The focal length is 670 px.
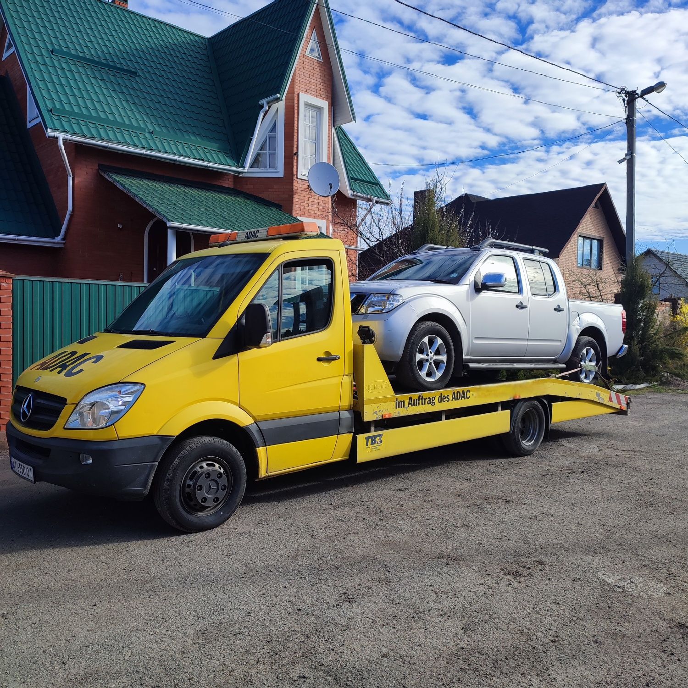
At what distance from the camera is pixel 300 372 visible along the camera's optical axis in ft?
19.1

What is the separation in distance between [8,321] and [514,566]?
306 inches

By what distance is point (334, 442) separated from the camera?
241 inches

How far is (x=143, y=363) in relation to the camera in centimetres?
501

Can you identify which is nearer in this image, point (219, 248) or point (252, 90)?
point (219, 248)

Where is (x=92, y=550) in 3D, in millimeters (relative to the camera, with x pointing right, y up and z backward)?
(-1838, -1509, -4871)

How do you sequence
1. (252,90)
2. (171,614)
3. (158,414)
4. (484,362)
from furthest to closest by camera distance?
(252,90), (484,362), (158,414), (171,614)

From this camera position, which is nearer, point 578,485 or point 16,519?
point 16,519

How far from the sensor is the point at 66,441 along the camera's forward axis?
15.8 ft

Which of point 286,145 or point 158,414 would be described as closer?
point 158,414

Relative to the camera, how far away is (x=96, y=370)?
502cm

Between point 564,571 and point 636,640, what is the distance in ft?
3.06

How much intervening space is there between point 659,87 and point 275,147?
10.8 meters

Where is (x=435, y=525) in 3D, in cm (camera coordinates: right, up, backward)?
(75, -149, -548)

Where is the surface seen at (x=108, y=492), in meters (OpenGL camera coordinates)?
(-1.70, -1.07, -4.82)

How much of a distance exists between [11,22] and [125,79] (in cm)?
250

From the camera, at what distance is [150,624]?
3736 millimetres

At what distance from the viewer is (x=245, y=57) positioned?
17875mm

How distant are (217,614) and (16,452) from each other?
2425mm

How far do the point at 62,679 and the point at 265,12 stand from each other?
61.5 feet

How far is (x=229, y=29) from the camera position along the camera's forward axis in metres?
19.2

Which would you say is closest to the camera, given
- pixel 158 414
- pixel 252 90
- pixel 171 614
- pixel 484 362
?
pixel 171 614

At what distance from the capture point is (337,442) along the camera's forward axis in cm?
614
